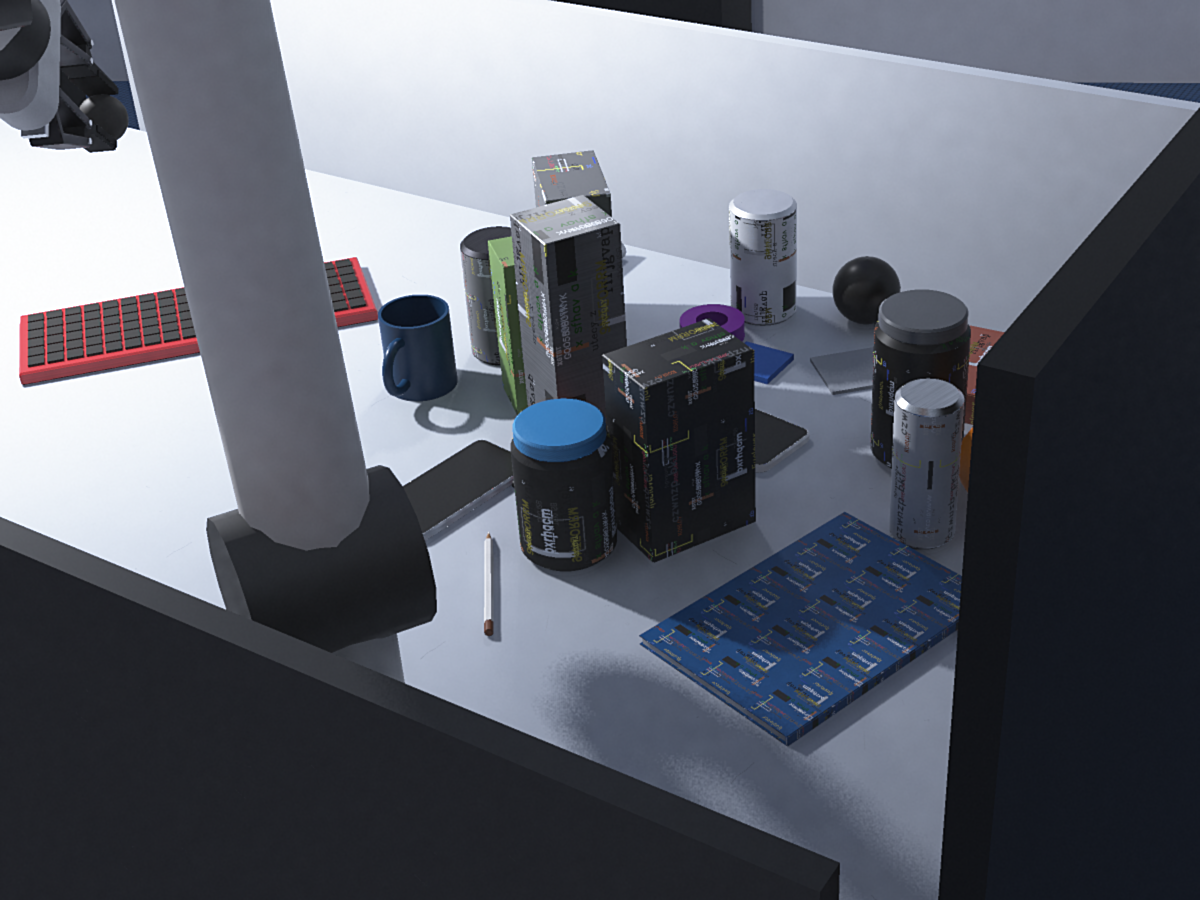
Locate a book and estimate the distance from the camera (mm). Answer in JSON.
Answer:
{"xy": [812, 626], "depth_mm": 1290}

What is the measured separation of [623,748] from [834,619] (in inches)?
8.00

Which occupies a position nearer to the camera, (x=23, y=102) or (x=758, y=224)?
(x=23, y=102)

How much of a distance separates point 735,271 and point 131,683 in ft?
2.790

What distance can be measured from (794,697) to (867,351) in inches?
20.07

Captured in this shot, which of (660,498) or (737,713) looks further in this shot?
(660,498)

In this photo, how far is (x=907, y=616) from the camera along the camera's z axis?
129.3cm

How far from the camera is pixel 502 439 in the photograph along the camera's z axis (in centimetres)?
155.2

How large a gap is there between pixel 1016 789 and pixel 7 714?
0.706 metres

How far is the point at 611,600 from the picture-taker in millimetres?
1345

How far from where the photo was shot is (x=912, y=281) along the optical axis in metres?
1.956

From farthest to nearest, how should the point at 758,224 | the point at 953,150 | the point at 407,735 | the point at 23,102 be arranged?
1. the point at 953,150
2. the point at 758,224
3. the point at 23,102
4. the point at 407,735

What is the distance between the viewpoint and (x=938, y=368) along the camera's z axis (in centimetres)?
140.3

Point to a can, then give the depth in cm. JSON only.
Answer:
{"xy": [763, 256], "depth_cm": 165.3}

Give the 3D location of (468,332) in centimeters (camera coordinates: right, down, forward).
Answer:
(-13.3, -11.9, 172.3)

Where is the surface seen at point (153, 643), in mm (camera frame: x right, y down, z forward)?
(-254, 110, 967)

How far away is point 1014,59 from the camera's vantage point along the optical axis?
13.472 ft

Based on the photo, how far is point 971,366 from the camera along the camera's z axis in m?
1.552

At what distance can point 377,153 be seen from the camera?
2.331 m
